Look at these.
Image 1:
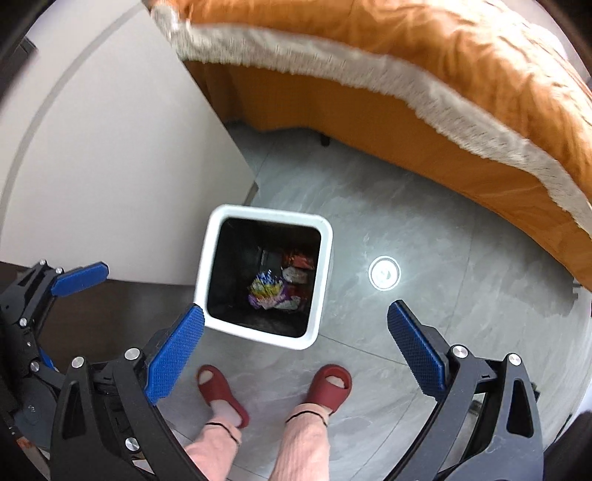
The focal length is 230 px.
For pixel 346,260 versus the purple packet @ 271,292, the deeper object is pixel 346,260.
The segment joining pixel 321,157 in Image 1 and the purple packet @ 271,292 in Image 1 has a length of 18 inches.
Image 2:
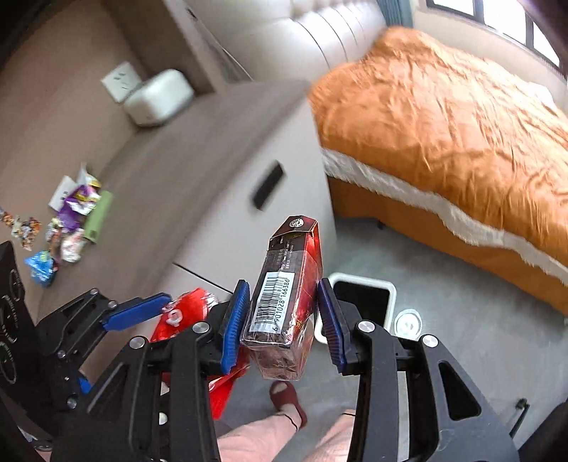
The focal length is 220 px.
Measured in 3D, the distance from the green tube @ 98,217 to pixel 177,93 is 11 inches.
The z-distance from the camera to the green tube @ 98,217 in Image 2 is 10 inches.
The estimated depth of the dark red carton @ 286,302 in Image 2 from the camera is 4 inches.
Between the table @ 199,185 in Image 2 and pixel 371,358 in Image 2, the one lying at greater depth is the table @ 199,185 in Image 2.
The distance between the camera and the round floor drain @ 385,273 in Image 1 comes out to 23 inches.
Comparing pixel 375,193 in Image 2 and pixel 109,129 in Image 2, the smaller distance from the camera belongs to pixel 109,129 in Image 2.
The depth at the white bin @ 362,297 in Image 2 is 25 inches.
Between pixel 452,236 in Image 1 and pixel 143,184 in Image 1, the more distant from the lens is pixel 452,236 in Image 1.
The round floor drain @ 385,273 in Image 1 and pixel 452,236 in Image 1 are 10 inches apart.
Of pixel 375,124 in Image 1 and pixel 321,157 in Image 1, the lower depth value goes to pixel 375,124 in Image 1.
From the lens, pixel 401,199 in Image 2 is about 23 inches away.
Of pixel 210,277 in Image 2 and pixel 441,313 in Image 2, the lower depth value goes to pixel 210,277 in Image 2.
